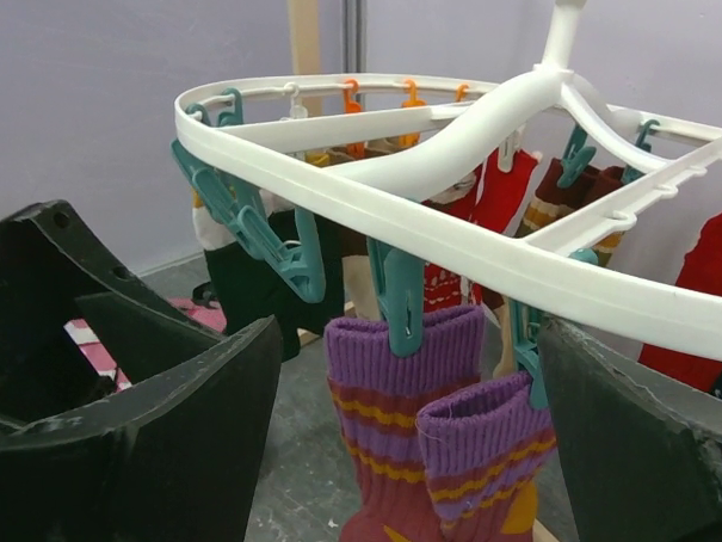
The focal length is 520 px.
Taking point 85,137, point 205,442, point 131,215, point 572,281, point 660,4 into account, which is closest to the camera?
point 205,442

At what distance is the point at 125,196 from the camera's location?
0.845 metres

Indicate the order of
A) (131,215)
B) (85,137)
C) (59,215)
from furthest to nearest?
(131,215) > (85,137) > (59,215)

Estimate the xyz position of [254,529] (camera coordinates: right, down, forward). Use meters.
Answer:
(-0.111, 0.274, 0.560)

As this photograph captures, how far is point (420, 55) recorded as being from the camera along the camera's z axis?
0.762 metres

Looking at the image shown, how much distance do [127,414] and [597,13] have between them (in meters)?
0.586

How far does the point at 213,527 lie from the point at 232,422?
20 mm

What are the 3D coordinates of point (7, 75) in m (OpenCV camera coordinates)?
(-0.434, -0.242, 0.683)

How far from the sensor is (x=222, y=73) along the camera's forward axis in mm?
812

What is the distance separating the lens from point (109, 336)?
0.247 metres

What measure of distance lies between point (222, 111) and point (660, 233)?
1.493ft

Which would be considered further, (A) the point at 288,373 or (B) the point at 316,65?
(A) the point at 288,373

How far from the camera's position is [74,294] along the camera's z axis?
24.4 cm

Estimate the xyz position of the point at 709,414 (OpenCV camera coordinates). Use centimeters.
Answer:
(5.3, 2.2, 7.3)

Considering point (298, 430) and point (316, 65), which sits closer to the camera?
point (316, 65)

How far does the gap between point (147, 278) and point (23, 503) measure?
0.844 meters

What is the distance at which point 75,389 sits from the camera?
0.825 feet

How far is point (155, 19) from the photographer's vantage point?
0.725 meters

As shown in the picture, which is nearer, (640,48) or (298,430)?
(640,48)

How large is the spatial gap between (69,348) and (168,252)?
67.8 centimetres

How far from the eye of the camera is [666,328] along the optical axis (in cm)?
12.0

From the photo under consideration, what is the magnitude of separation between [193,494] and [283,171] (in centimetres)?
12.1

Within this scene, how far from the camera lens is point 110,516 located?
0.229 feet
